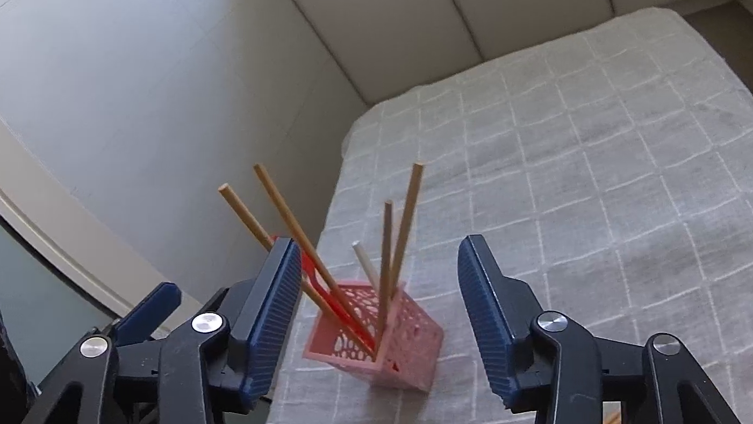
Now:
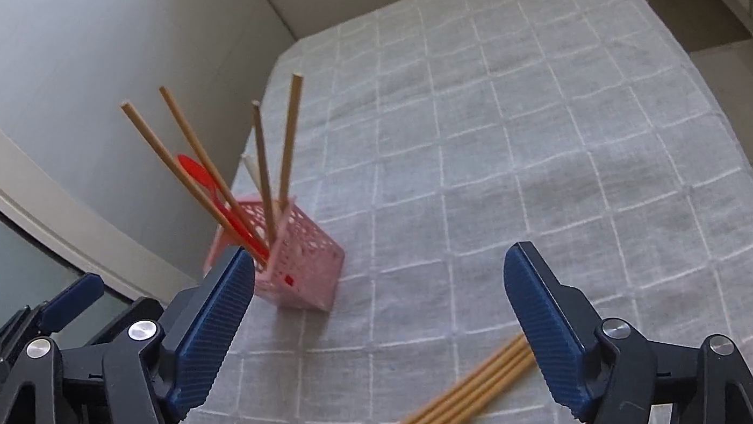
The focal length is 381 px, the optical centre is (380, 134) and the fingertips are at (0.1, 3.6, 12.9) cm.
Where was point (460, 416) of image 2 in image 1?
out of view
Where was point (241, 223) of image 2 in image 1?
[340, 304]
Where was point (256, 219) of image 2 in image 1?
[355, 300]
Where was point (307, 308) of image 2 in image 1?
[405, 388]
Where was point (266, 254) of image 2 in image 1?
[373, 343]
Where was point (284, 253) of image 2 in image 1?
[393, 340]
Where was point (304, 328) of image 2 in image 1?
[400, 407]
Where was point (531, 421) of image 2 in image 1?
out of view
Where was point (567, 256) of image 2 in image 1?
[668, 329]
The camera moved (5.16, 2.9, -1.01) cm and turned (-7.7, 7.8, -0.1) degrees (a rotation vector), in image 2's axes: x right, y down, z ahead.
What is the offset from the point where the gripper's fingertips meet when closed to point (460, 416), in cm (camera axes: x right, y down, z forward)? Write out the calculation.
Match in image 1: out of view, so can't triangulate
Depth: about 23.0 cm
Right of the camera: about 6.2 cm
Down from the camera: about 21.7 cm
From the fingertips = (right, down, depth) - fingertips = (6.2, 21.7, 23.0) - (0.1, 3.6, 12.9) = (6.1, 18.1, 10.1) cm
If I closed now, would that point be between the fingertips? no
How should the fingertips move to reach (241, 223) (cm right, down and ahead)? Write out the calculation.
Match in image 1: (340, 304)
Lens distortion: too large to triangulate
Depth: about 30.2 cm
Right of the camera: about -11.8 cm
Down from the camera: about 7.5 cm
From the fingertips = (right, down, depth) - fingertips = (-11.8, 7.5, 30.2) - (0.1, 3.6, 12.9) = (-11.9, 3.9, 17.3) cm
If I closed now, would that point be between the fingertips? no
